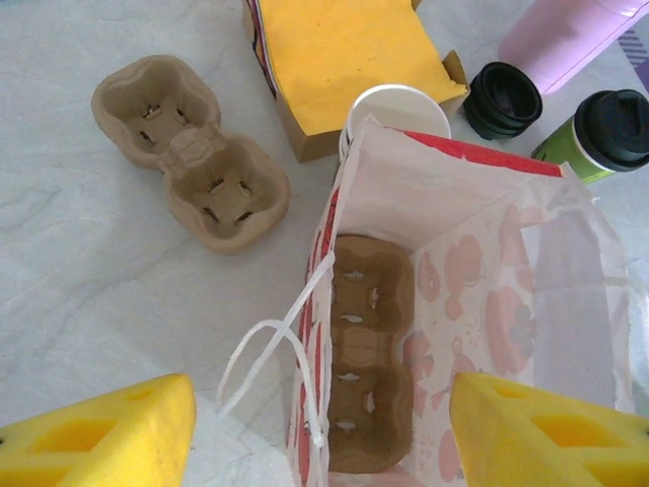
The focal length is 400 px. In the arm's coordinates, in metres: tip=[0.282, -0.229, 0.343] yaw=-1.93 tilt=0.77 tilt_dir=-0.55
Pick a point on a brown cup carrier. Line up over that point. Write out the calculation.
Brown cup carrier: pixel (370, 350)
Where the gripper would land: (262, 372)
Gap right in the image ≈ 0.097 m
Gap up in the image ≈ 0.019 m
Image right, in the arm's axes = (cos(yaw), sin(yaw)) = (cos(-1.93), sin(-1.93)) = (-0.352, -0.936)
Image up, in the arm's axes = (-sin(yaw), cos(yaw)) = (0.936, -0.352)
Move = gap right × image right + gap up × image up = 0.097 × (-0.352, -0.936) + 0.019 × (0.936, -0.352) = (-0.016, -0.097) m
New position = tip + move = (0.282, -0.229) + (-0.016, -0.097) = (0.266, -0.326) m
Distance to move = √((-0.016)² + (-0.097)²) = 0.098 m
Lined up already (within 0.02 m)? 0.098 ≥ 0.02, so no
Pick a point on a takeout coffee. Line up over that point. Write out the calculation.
Takeout coffee: pixel (607, 133)
Where the gripper would land: (262, 372)
Gap right in the image ≈ 0.322 m
Gap up in the image ≈ 0.223 m
Image right, in the arm's axes = (cos(yaw), sin(yaw)) = (cos(-1.93), sin(-1.93)) = (-0.352, -0.936)
Image up, in the arm's axes = (-sin(yaw), cos(yaw)) = (0.936, -0.352)
Move = gap right × image right + gap up × image up = 0.322 × (-0.352, -0.936) + 0.223 × (0.936, -0.352) = (0.095, -0.380) m
New position = tip + move = (0.282, -0.229) + (0.095, -0.380) = (0.377, -0.609) m
Distance to move = √(0.095² + (-0.380)²) = 0.392 m
Lined up already (within 0.02 m)? 0.392 ≥ 0.02, so no
